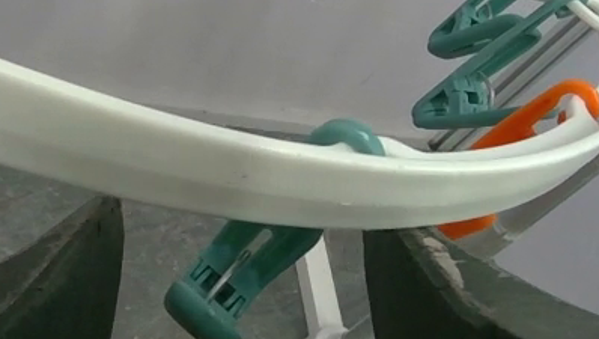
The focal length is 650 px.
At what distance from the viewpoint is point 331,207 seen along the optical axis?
10.4 cm

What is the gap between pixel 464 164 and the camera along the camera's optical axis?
11.6 centimetres

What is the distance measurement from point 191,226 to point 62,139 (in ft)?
1.866

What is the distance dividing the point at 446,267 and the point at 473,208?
0.98 inches

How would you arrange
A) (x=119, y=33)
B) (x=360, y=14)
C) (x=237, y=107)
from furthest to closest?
(x=237, y=107)
(x=360, y=14)
(x=119, y=33)

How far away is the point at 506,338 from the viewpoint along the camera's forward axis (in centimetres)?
7.2

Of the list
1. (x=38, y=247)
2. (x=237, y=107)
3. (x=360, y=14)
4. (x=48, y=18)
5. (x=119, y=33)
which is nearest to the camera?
(x=38, y=247)

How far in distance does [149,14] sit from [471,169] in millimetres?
557

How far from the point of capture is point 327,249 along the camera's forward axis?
0.725 metres

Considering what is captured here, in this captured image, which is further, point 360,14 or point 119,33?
point 360,14

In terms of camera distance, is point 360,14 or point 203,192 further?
point 360,14

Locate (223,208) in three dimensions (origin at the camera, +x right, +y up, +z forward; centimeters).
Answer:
(-1.2, -0.6, 9.8)

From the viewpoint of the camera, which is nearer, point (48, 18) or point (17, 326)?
point (17, 326)

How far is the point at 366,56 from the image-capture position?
785 millimetres

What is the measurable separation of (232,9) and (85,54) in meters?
0.156

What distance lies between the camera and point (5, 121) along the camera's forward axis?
0.273 feet

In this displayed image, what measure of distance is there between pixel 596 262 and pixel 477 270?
796 millimetres

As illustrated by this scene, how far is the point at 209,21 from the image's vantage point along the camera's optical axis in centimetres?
65.6

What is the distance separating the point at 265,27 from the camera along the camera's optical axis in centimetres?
69.1

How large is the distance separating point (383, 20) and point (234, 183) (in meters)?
0.679

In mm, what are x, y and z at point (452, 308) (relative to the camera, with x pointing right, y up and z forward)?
(19, -17, 86)

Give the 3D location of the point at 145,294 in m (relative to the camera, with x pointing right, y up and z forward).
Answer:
(-0.138, -0.110, 0.575)

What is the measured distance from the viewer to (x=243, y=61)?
721 millimetres
